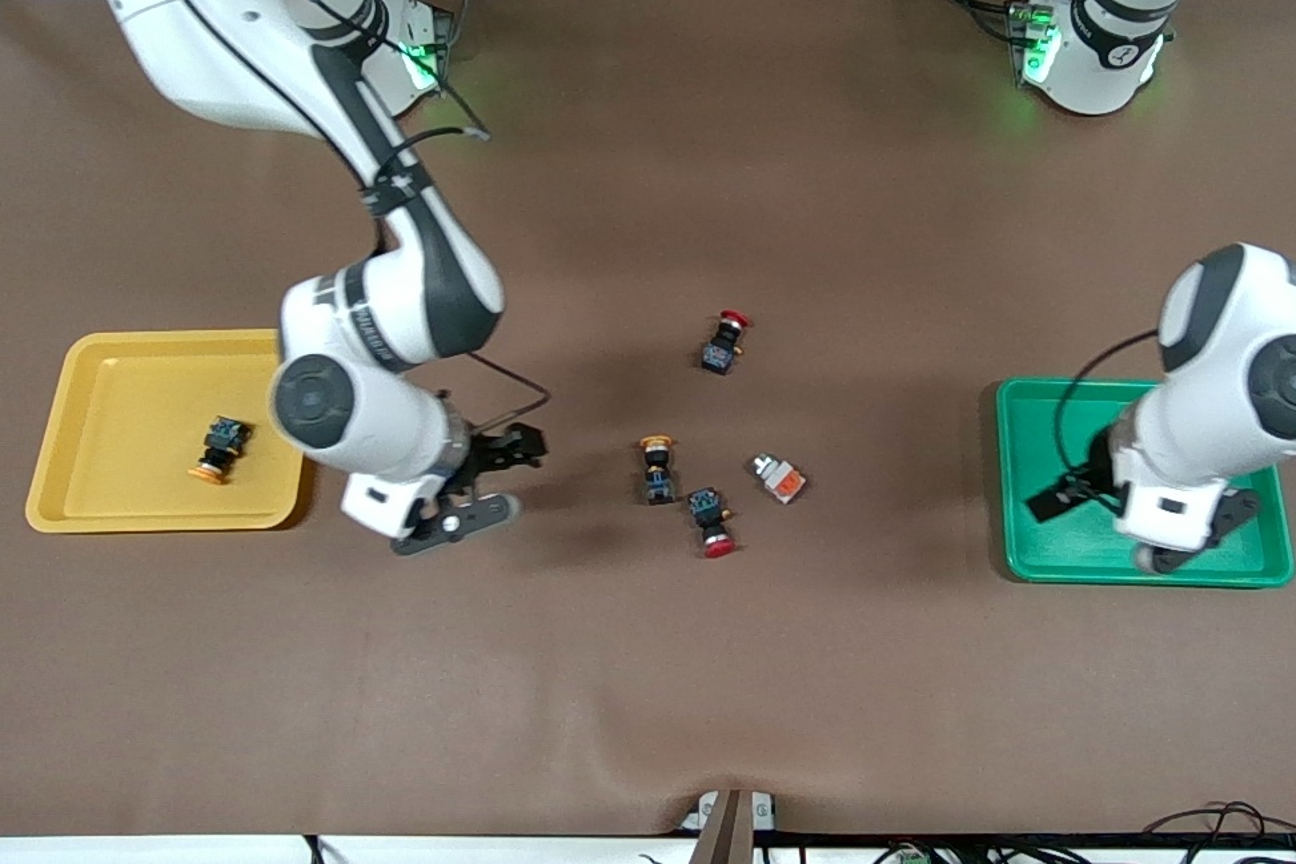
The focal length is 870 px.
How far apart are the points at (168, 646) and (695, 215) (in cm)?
84.7
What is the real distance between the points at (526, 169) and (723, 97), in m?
0.305
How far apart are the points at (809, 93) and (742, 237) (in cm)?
25.3
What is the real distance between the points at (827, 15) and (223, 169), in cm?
91.8
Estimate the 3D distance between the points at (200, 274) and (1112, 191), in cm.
127.5
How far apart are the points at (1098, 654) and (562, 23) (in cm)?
115.4
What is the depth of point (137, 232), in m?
1.227
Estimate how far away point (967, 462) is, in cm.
108.4
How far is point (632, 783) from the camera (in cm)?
95.4
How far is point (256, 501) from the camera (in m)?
1.082
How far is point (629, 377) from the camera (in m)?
1.130
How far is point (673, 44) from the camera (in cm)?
130.6
